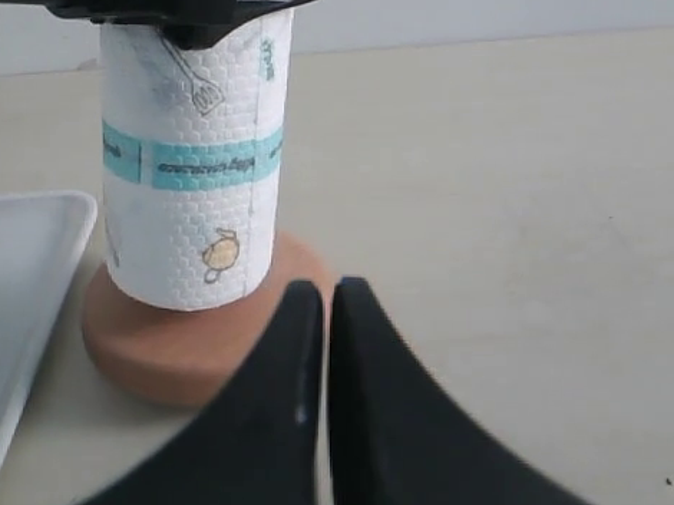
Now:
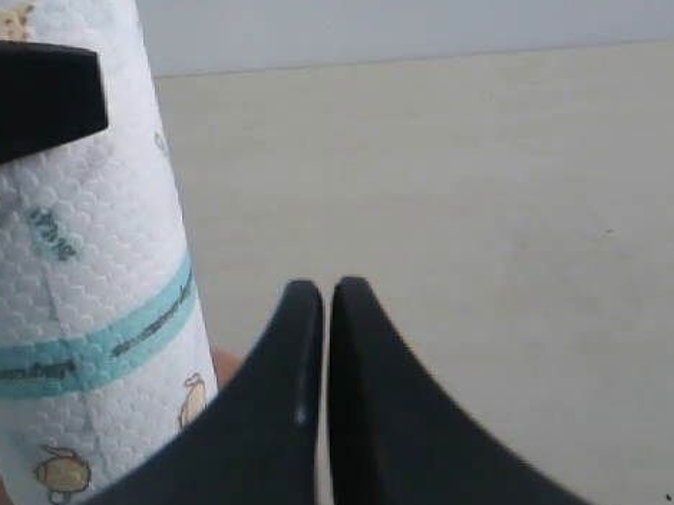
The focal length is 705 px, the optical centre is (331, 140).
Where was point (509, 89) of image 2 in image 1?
[511, 76]
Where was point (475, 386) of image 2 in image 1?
[476, 371]
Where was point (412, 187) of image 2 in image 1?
[413, 173]
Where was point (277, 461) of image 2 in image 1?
on the gripper
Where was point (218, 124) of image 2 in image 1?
hidden
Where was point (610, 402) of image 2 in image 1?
[610, 387]
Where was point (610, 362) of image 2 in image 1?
[611, 347]
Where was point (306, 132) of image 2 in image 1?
[307, 119]
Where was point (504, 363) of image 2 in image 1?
[505, 348]
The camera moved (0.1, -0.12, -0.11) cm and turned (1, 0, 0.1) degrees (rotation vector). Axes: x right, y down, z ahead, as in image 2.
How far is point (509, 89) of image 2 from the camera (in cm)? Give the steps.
In image 1: (511, 76)
Lens distortion: small
Corrected for the turn = (511, 76) rotated by (-1, 0, -0.1) degrees = (511, 88)
Disparity in x = 511 - 509 = 2 px, too small to triangulate
Depth by eye: about 62.1 cm
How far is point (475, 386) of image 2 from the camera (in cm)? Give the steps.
In image 1: (476, 371)
Lens distortion: small
Corrected for the turn = (476, 371) rotated by (-1, 0, -0.1) degrees = (477, 384)
Disparity in x = 477 - 475 = 2 px, too small to triangulate
Depth by eye: about 34.4 cm
